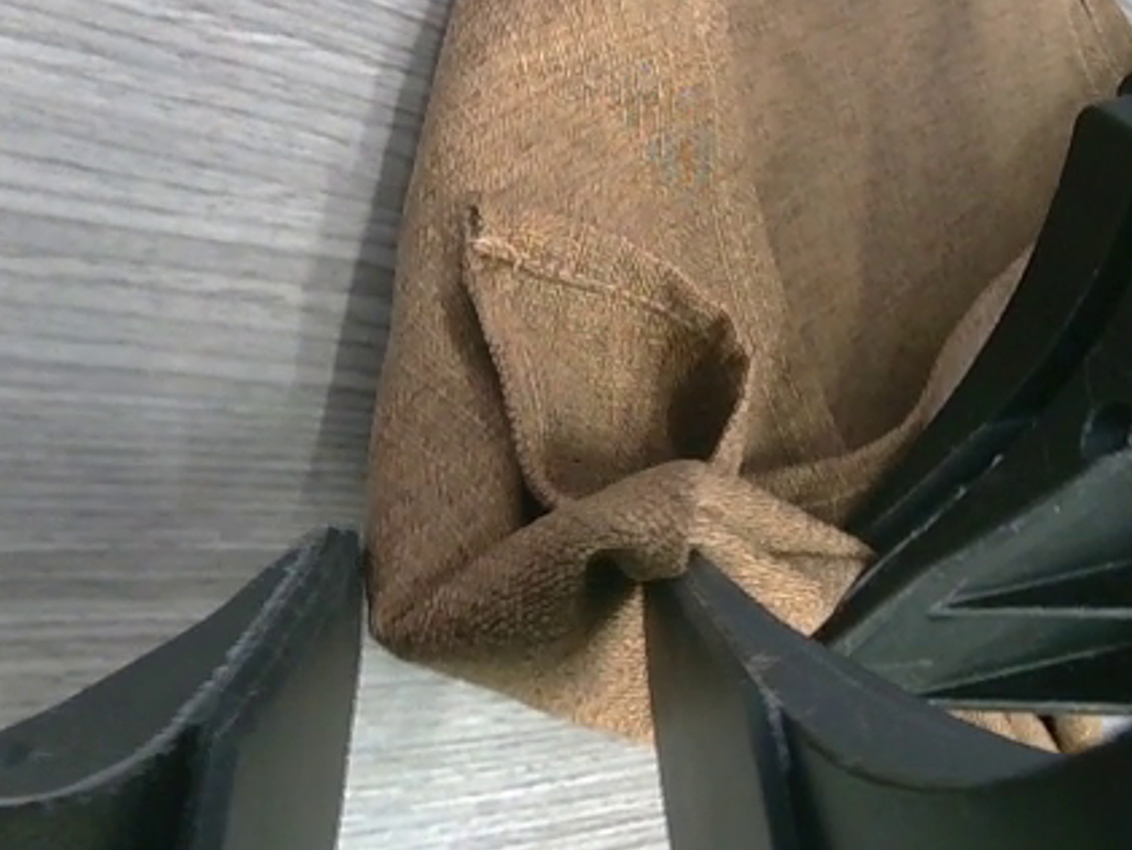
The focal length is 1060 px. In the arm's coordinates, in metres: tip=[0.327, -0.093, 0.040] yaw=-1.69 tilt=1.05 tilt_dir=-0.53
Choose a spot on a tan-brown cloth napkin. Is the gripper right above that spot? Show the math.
Tan-brown cloth napkin: pixel (781, 39)
Where the gripper would land: (481, 563)
Offset right in the image ~ 0.086 m
Offset up in the image ~ 0.104 m
Image right, in the arm's axes = (cos(yaw), sin(yaw)) = (cos(-1.69), sin(-1.69)) = (-0.119, -0.993)
Image up, in the arm's axes = (-sin(yaw), cos(yaw)) = (0.993, -0.119)
Move = offset right * image right + offset up * image up = 0.086 * (-0.119, -0.993) + 0.104 * (0.993, -0.119) = (0.093, -0.098) m
New position = tip + move = (0.327, -0.093) + (0.093, -0.098) = (0.420, -0.191) m
Length of the move = sqrt(0.093**2 + (-0.098)**2) = 0.135 m
Lined up (within 0.02 m)? 0.135 >= 0.02, so no
